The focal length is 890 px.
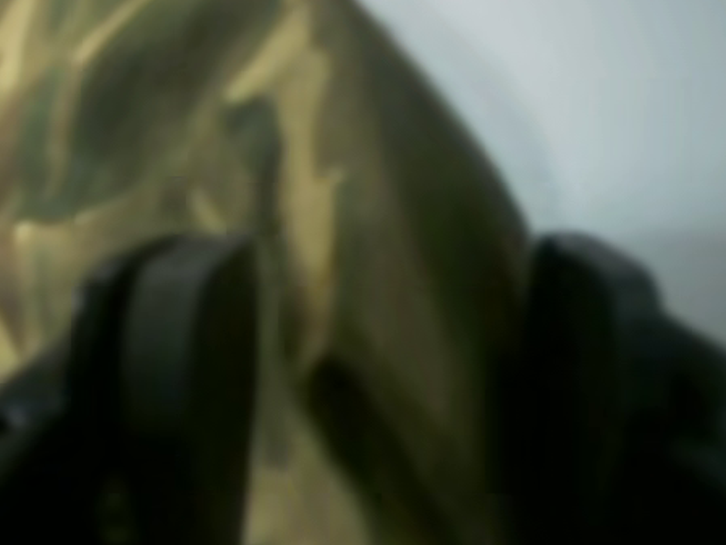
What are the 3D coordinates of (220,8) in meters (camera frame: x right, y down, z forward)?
(-0.022, -0.041, 0.143)

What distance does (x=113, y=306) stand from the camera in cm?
9.1

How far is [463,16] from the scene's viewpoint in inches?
5.21

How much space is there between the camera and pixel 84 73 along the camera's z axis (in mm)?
151

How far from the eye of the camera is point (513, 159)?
11.9 cm

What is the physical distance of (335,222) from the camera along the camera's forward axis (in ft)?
0.387

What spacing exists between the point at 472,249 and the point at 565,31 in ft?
0.114

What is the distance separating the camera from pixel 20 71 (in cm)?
16.0

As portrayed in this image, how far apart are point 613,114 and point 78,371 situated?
75mm

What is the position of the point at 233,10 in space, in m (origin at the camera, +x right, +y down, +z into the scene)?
(-0.020, -0.040, 0.142)

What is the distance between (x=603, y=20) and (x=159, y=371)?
0.251 feet

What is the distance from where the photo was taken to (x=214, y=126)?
0.139 m

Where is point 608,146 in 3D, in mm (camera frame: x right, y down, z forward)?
(32, -16, 118)

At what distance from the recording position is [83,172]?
149 millimetres

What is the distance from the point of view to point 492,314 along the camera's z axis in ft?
0.369
